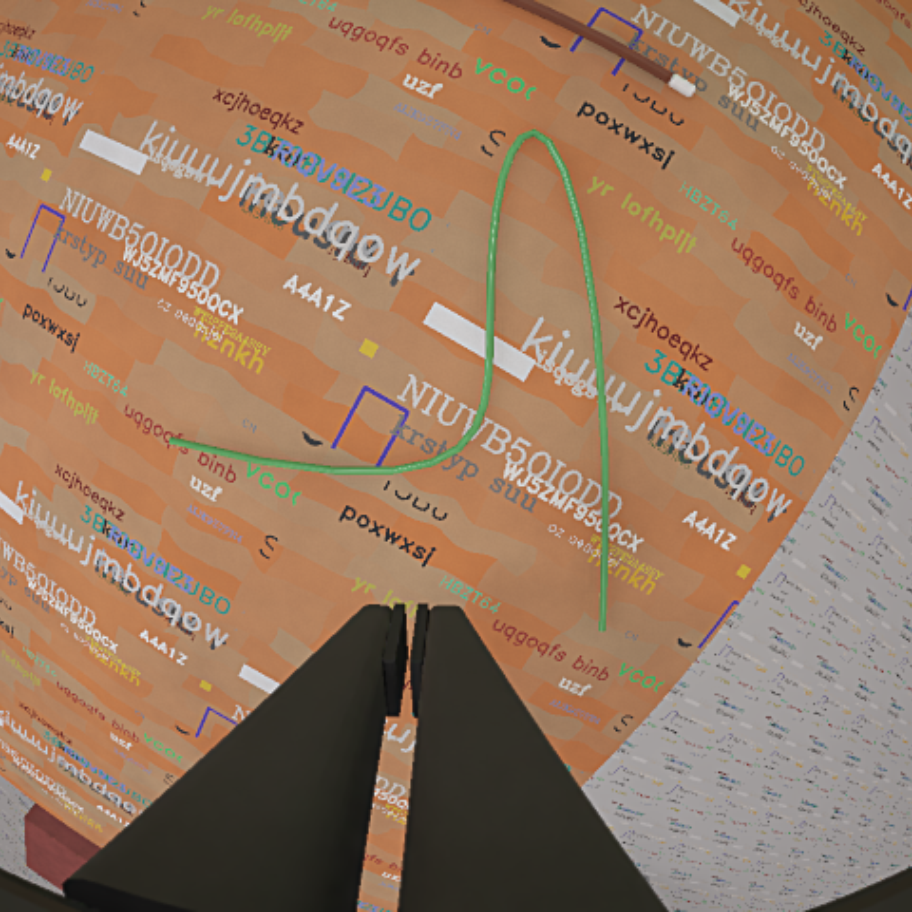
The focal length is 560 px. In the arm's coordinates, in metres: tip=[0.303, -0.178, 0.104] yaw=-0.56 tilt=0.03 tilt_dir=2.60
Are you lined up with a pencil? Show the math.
Pencil: pixel (607, 44)
Going straight down, the gripper lands at: (446, 462)
Offset right in the image ≈ 0.077 m
Offset up in the image ≈ 0.198 m
Image right, in the arm's axes = (cos(yaw), sin(yaw)) = (cos(-0.56), sin(-0.56)) = (0.847, -0.531)
Image up, in the arm's axes = (-sin(yaw), cos(yaw)) = (0.531, 0.847)
Move = offset right × image right + offset up × image up = 0.077 × (0.847, -0.531) + 0.198 × (0.531, 0.847) = (0.170, 0.127) m
New position = tip + move = (0.303, -0.178) + (0.170, 0.127) = (0.473, -0.051) m
Distance to move = √(0.170² + 0.127²) = 0.212 m
Lined up (within 0.02 m)? 0.212 ≥ 0.02, so no
